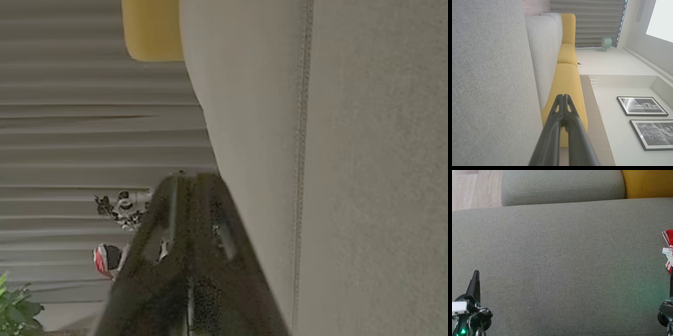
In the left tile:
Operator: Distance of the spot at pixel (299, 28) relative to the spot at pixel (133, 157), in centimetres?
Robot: 351.9 centimetres
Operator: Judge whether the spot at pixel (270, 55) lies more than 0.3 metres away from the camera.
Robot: Yes
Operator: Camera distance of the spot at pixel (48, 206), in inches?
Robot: Somewhere near 162.4 inches.
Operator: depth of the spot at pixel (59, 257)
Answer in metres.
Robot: It's roughly 4.284 metres from the lens.
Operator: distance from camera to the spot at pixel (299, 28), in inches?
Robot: Estimated at 24.2 inches.
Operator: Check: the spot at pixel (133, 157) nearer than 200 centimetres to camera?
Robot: No
